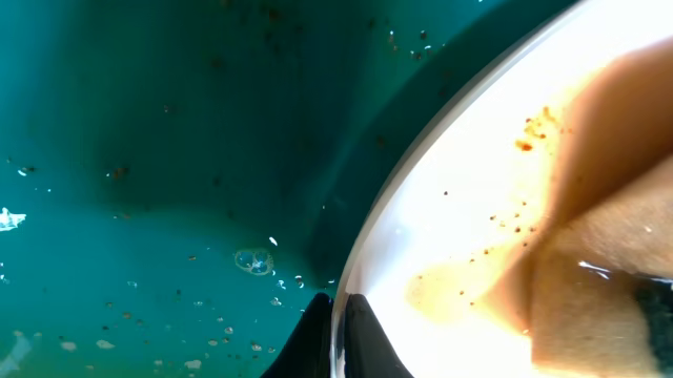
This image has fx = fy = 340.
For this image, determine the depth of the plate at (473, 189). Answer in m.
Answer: 0.086 m
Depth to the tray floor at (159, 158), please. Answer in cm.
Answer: 7.8 cm
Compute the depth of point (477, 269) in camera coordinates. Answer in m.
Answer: 0.099 m
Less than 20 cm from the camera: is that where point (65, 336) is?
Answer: yes
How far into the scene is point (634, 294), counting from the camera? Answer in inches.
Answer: 3.6 in
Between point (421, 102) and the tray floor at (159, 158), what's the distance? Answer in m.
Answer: 0.061 m
